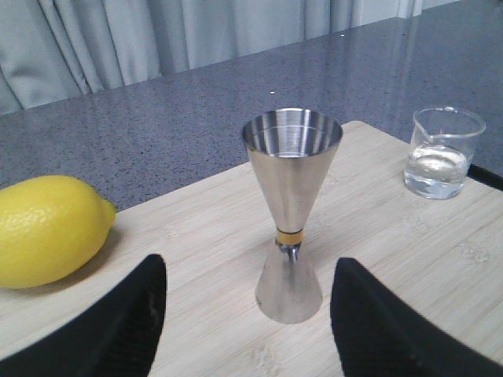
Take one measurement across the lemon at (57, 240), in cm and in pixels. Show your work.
True span ≈ 6.5 cm
Opposite edges: (57, 175), (57, 279)
Apparent span = 279 − 175 = 104 px
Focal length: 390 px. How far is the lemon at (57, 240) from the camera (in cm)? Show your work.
Depth = focal length × true span / apparent span = 390 × 6.5 / 104 = 24.4 cm
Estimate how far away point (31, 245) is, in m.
0.225
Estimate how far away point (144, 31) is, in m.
0.574
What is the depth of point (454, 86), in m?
0.537
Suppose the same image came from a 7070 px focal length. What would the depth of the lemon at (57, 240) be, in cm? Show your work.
Depth = focal length × true span / apparent span = 7070 × 6.5 / 104 = 441.9 cm
